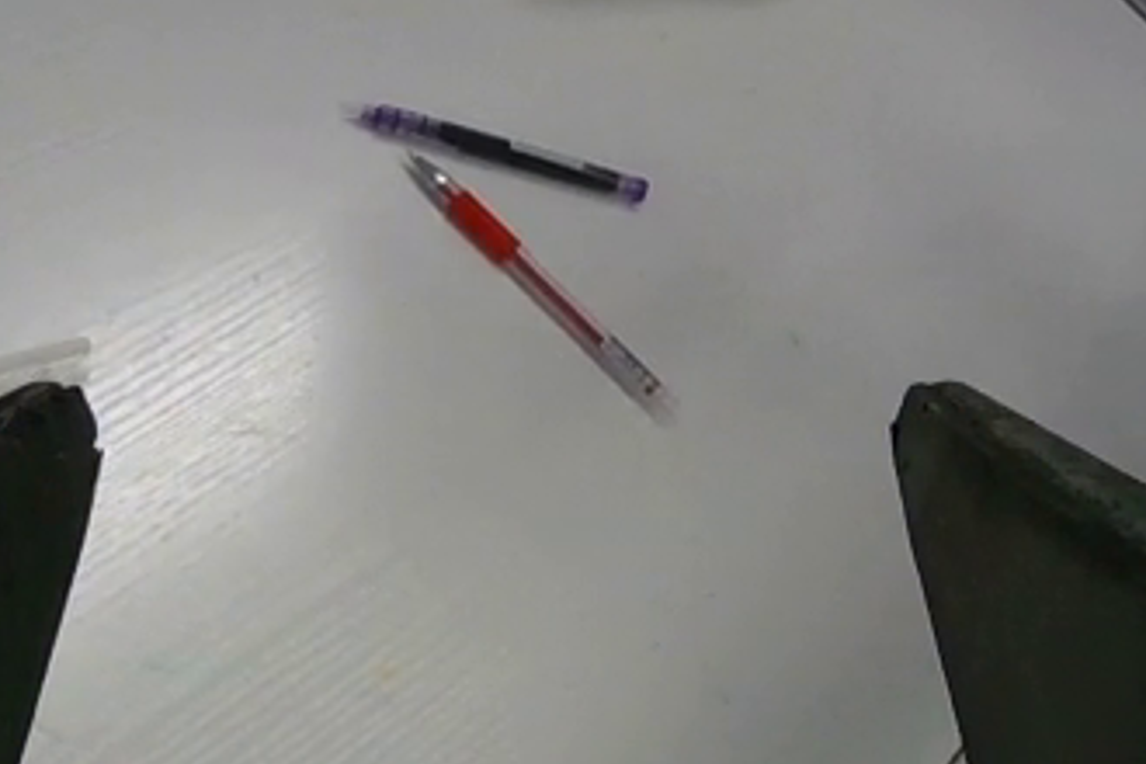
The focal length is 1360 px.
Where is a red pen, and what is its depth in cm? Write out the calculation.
Pixel: (446, 196)
Edges: (408, 153), (666, 411)
Size in the image = sqrt((666 - 408)^2 + (411 - 153)^2) = 365 px
Real size ≈ 13.3 cm
Distance = focal length * real size / size in the image = 1360 * 13.3 / 365 = 49.6 cm
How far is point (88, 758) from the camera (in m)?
0.357
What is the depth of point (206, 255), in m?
0.451
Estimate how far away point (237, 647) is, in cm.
38.7
